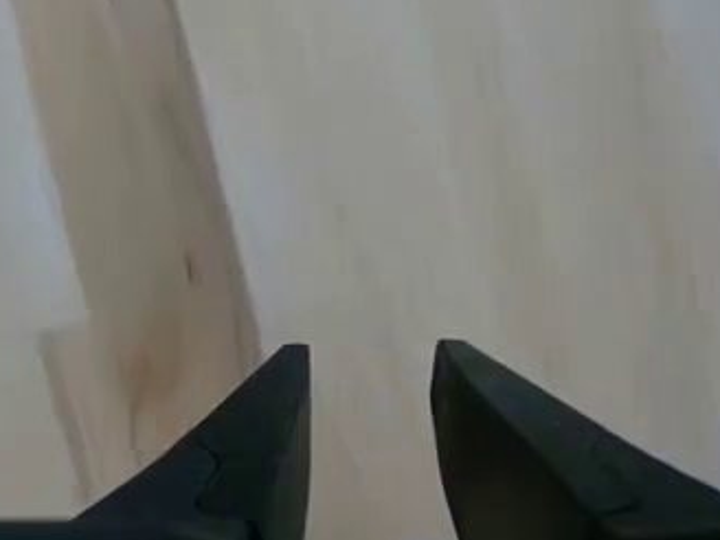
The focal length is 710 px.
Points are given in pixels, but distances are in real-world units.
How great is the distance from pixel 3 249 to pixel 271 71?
0.162 metres

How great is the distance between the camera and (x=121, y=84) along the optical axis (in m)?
0.294

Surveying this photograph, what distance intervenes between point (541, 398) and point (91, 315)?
0.765 feet

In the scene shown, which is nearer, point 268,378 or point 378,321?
point 268,378

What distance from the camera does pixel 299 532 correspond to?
0.090 m

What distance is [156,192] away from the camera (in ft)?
0.972

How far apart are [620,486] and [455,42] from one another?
0.472 ft

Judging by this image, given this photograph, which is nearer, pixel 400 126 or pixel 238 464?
pixel 238 464

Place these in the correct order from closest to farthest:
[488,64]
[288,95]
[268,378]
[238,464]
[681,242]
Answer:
[238,464] → [268,378] → [288,95] → [488,64] → [681,242]

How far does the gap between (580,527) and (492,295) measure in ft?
0.405

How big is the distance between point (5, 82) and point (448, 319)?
8.24 inches

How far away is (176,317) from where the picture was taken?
0.968 feet

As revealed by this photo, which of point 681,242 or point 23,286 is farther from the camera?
point 23,286

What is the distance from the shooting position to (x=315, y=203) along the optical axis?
16.7 centimetres

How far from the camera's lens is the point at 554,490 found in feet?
0.219

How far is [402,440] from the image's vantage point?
17.0cm

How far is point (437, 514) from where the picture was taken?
0.565 ft

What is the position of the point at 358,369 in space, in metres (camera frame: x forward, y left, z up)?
(0.168, 0.001, -0.023)

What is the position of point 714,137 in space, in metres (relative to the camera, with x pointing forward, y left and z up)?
(0.221, -0.105, 0.040)

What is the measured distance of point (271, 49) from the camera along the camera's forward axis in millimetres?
166

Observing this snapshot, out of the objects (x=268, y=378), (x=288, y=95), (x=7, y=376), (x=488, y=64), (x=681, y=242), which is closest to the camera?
(x=268, y=378)

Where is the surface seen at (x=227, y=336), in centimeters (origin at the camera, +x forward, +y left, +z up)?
(30.3, 5.7, -2.9)

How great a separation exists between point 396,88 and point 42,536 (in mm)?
157
